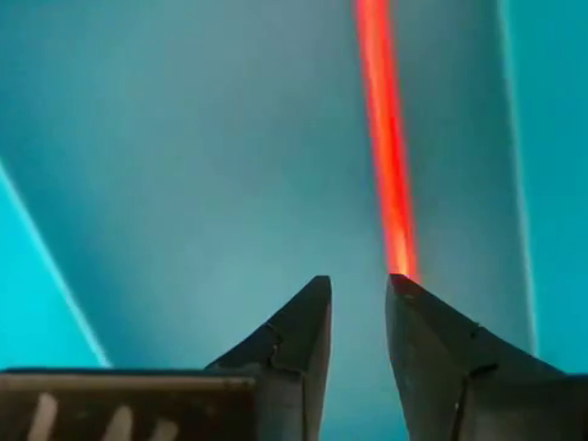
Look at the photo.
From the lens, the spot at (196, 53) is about 11.8 cm away.
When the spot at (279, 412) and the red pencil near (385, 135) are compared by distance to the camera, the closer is the spot at (279, 412).
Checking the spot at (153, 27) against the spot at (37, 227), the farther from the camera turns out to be the spot at (37, 227).
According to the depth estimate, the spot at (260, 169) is 12.8 cm from the camera.
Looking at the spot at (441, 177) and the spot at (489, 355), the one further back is the spot at (441, 177).
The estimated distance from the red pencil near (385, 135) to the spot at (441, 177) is 2.2 cm.
